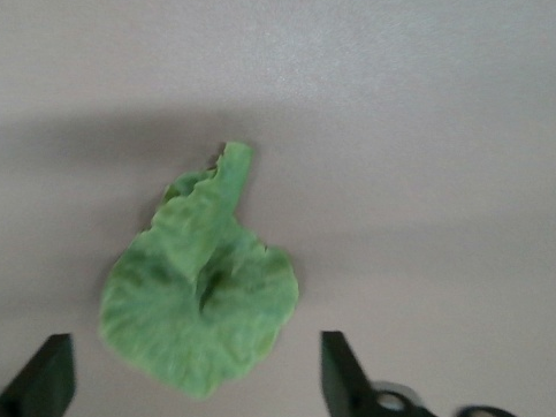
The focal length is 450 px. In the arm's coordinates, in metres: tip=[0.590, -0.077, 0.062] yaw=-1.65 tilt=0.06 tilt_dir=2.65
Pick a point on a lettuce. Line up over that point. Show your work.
Lettuce: at (199, 297)
Where the gripper would land: (207, 275)
Offset right in the picture ≈ -0.004 m
Offset up in the picture ≈ -0.011 m
Picture right, in the arm's axes = (cos(yaw), sin(yaw)) = (cos(-1.65), sin(-1.65)) = (-0.079, -0.997)
Picture up, in the arm's axes = (-sin(yaw), cos(yaw)) = (0.997, -0.079)
Move = offset right * picture right + offset up * picture up = -0.004 * (-0.079, -0.997) + (-0.011) * (0.997, -0.079) = (-0.011, 0.005) m
Goal = tip + move = (0.590, -0.077) + (-0.011, 0.005) = (0.579, -0.072) m
Distance to move = sqrt((-0.011)^2 + 0.005^2) = 0.012 m
Lined up already (within 0.02 m)? 0.012 < 0.02, so yes
